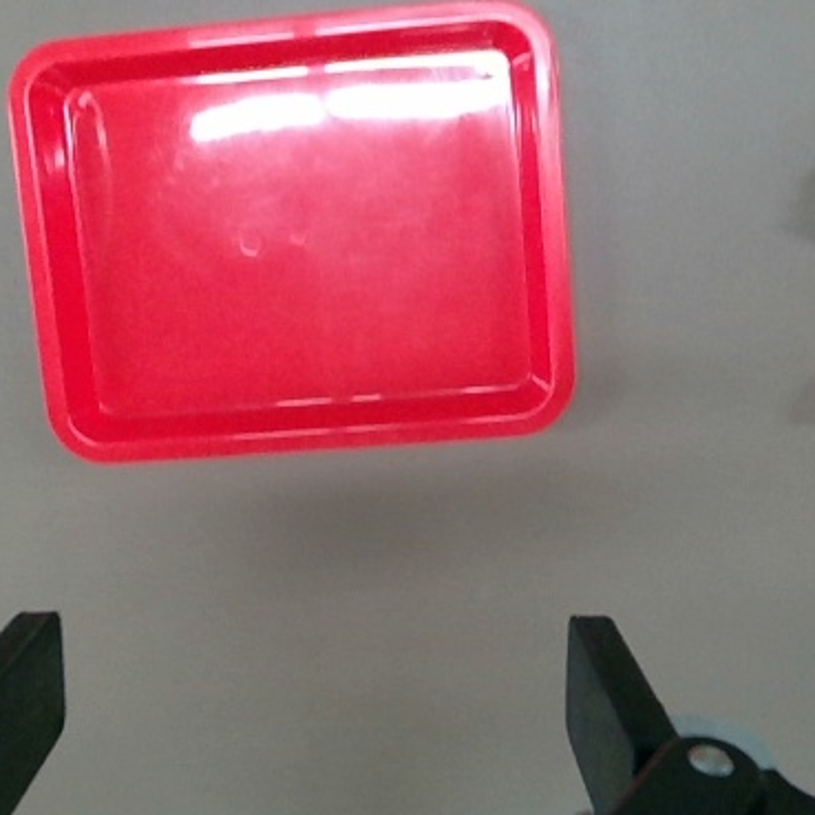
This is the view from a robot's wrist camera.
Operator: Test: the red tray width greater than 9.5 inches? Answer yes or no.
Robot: Yes.
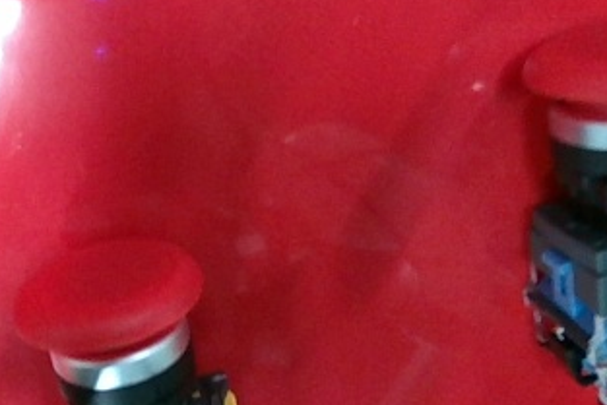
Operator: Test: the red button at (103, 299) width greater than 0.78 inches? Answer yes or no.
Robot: Yes.
